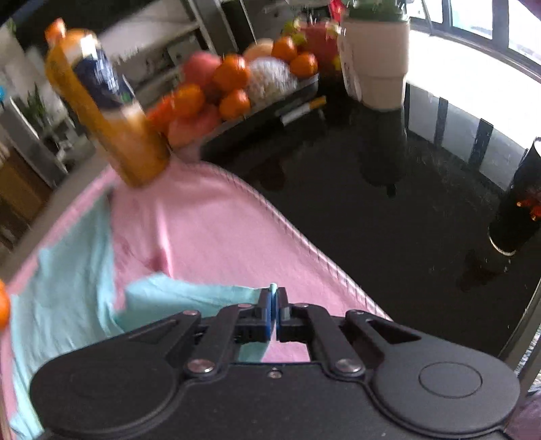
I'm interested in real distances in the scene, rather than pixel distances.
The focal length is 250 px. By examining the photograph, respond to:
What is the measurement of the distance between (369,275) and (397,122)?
21.3cm

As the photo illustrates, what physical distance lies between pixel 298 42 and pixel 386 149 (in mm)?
222

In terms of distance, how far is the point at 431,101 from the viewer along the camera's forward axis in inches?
11.13

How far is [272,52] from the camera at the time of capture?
0.292 meters

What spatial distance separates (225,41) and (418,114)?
2.090 metres

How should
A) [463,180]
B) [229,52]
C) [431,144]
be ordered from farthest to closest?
1. [229,52]
2. [431,144]
3. [463,180]

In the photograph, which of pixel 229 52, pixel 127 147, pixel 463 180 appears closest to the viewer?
pixel 463 180

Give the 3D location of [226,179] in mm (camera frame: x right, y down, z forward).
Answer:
(-56, -62, 276)

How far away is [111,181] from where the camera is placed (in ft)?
1.257

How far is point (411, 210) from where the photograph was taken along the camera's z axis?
199mm

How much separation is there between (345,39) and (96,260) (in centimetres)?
42.9

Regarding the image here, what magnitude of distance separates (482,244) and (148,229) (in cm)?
35.1

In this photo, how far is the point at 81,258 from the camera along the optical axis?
29.2 centimetres

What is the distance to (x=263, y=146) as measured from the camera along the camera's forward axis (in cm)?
30.3

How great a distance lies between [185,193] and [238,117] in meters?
0.114

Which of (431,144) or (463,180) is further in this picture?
(431,144)

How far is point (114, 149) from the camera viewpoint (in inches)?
10.84

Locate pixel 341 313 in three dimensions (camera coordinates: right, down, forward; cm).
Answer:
(4.7, 5.7, 17.1)

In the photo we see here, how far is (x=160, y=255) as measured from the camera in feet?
0.806

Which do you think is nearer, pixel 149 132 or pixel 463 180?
pixel 463 180

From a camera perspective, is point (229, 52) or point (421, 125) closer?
point (421, 125)

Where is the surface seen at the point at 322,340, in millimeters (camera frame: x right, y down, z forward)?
(14, 31, 70)

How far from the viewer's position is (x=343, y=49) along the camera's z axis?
0.839 ft
